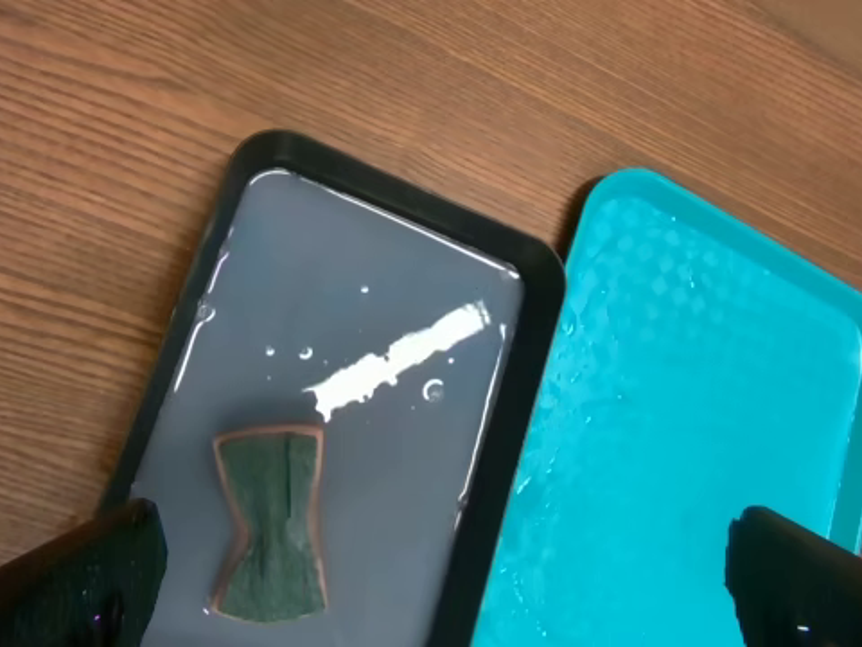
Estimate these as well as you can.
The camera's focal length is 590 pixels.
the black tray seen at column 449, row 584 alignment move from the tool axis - right: 0.001 m, down: 0.198 m
